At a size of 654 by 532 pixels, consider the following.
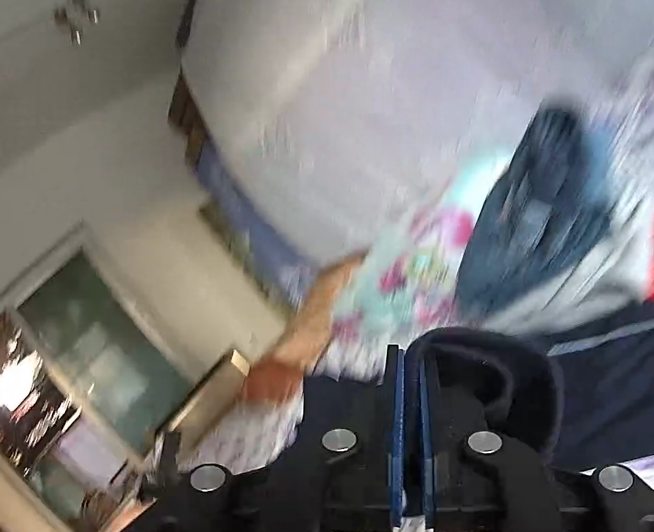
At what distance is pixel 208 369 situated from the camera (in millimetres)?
1954

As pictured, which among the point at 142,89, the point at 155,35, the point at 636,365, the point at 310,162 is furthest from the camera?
the point at 142,89

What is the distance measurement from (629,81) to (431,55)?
44.4cm

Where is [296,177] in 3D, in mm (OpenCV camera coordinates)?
(-108, -293, 1383)

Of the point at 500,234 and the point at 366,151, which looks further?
the point at 366,151

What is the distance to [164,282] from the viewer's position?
6.428 ft

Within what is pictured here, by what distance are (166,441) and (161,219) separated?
5.292 feet

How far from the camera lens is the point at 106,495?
5.604 feet

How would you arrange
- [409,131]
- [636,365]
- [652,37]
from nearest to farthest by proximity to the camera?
[636,365] → [652,37] → [409,131]

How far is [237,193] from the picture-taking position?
189.3 cm

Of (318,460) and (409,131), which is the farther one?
(409,131)

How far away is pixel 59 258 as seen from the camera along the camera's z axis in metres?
1.794

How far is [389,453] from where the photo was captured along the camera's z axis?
7.8cm

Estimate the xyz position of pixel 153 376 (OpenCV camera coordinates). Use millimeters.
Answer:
(-868, 532, 1897)

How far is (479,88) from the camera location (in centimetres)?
81.1

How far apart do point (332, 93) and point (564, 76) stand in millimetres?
624

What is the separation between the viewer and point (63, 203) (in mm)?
1832

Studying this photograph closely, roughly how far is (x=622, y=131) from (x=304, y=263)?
1394 mm

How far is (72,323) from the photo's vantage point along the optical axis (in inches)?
70.43

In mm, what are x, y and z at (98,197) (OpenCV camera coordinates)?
(-1186, -329, 1901)

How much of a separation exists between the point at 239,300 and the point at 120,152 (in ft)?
3.307

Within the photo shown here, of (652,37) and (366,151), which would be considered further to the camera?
(366,151)

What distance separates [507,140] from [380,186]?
1.357 ft
